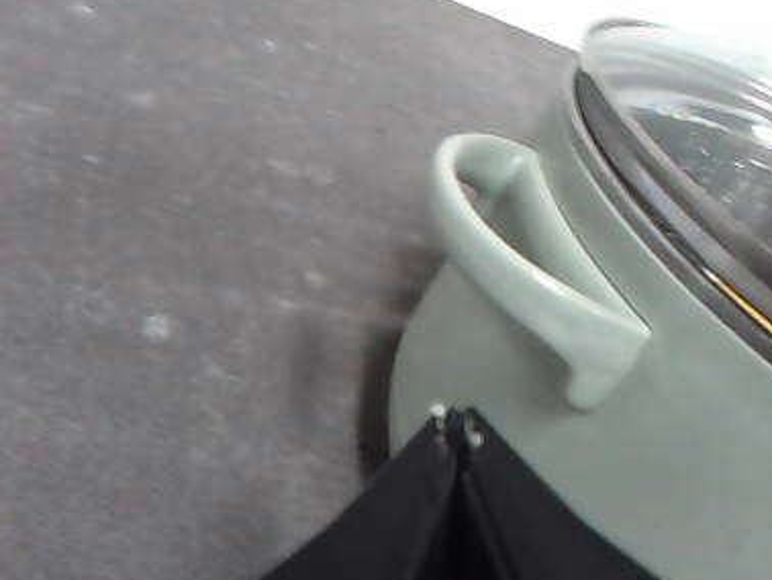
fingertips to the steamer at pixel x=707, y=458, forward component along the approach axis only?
about 0.043 metres
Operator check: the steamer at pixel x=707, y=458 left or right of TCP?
right
